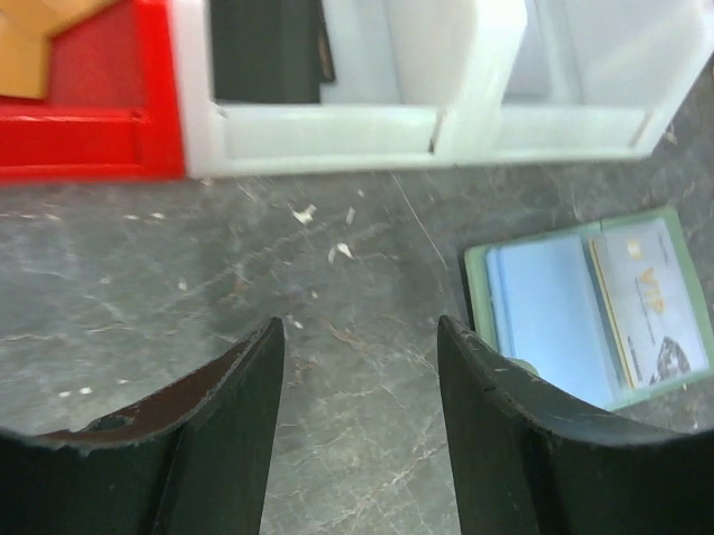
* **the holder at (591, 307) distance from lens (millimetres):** 259
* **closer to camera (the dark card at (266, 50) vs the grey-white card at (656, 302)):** dark card
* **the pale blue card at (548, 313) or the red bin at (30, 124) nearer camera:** red bin
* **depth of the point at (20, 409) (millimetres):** 187
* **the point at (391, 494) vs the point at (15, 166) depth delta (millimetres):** 53
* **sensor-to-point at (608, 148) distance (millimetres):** 252
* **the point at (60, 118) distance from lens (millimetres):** 164
